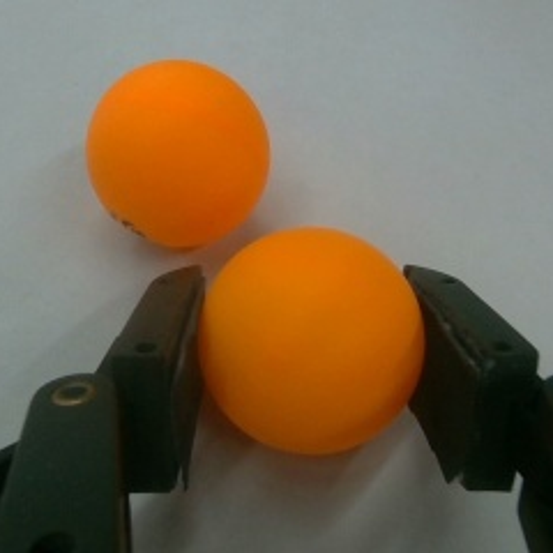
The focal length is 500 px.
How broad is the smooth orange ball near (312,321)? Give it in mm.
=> Approx. 36 millimetres.
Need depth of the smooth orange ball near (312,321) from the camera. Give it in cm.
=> Approx. 7.4 centimetres.
